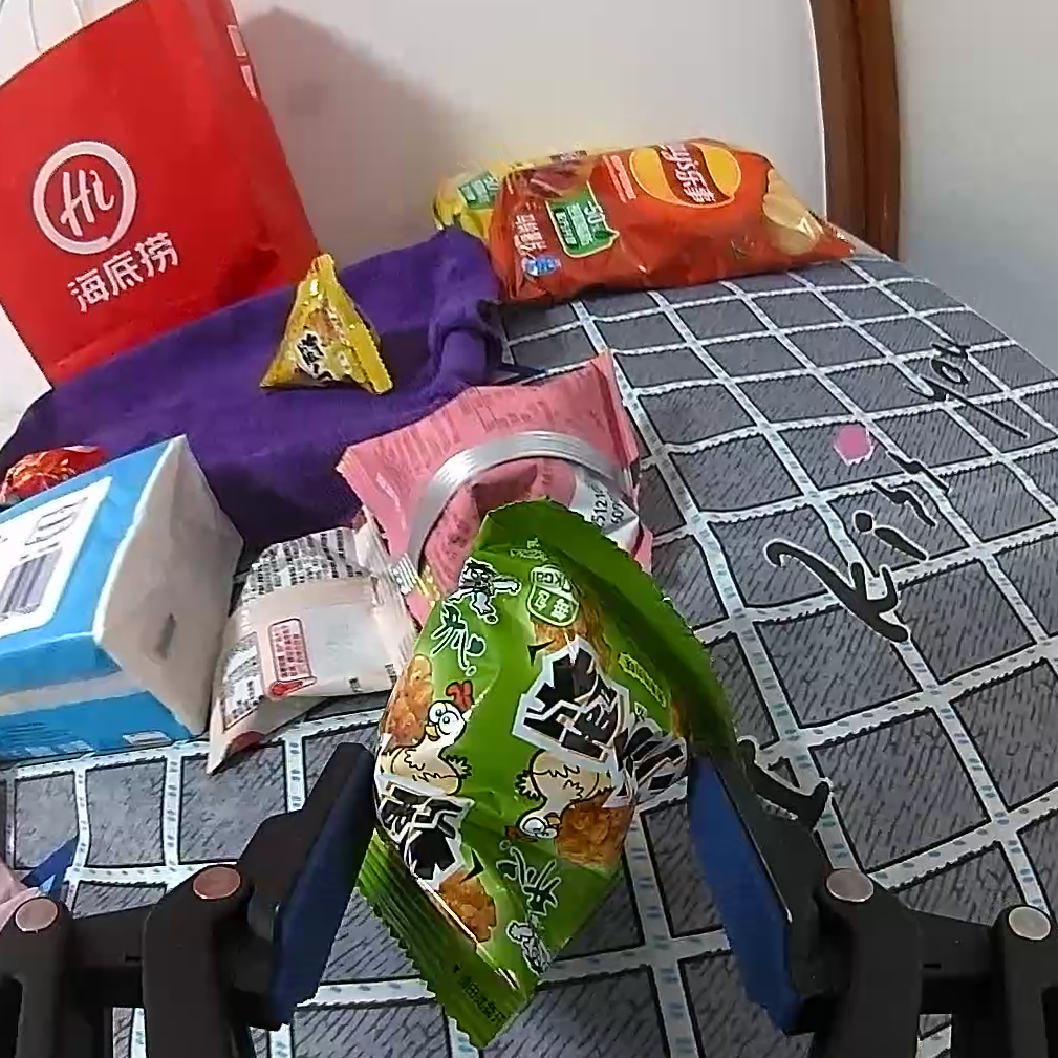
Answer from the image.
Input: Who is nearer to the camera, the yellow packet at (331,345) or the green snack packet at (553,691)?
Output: the green snack packet
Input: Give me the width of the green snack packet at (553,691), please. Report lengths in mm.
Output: 44 mm
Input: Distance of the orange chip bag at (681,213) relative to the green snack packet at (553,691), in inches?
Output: 12.3 in
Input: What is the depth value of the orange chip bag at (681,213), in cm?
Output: 29.9 cm
